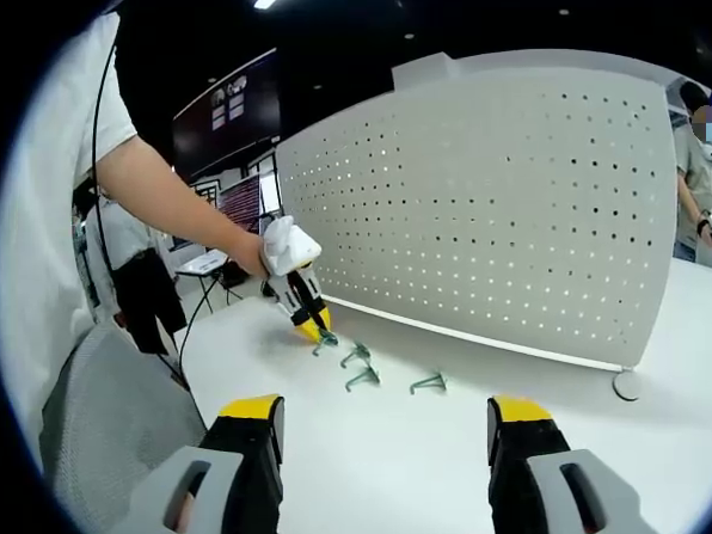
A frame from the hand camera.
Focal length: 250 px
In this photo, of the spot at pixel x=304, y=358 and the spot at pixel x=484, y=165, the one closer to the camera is the spot at pixel x=484, y=165.
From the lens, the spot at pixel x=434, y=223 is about 33 centimeters away.
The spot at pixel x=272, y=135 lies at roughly 65 centimeters from the camera.
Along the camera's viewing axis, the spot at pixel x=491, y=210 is 27 centimeters out.
